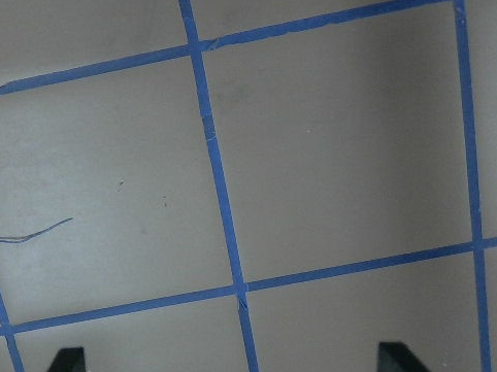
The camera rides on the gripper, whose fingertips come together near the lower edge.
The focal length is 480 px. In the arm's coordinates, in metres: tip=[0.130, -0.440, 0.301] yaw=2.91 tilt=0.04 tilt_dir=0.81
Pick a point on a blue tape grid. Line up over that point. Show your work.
Blue tape grid: pixel (219, 173)
Going straight down, the gripper lands at: (213, 195)
Error right in the picture ≈ 0.006 m
Error up in the picture ≈ 0.021 m
Picture right, in the arm's axes = (cos(yaw), sin(yaw)) = (cos(2.91), sin(2.91)) = (-0.973, 0.230)
Picture up, in the arm's axes = (-sin(yaw), cos(yaw)) = (-0.230, -0.973)
Move = error right × picture right + error up × picture up = 0.006 × (-0.973, 0.230) + 0.021 × (-0.230, -0.973) = (-0.011, -0.019) m
New position = tip + move = (0.130, -0.440) + (-0.011, -0.019) = (0.119, -0.459) m
Distance to move = √((-0.011)² + (-0.019)²) = 0.022 m
Lined up already (within 0.02 m)? 0.022 ≥ 0.02, so no
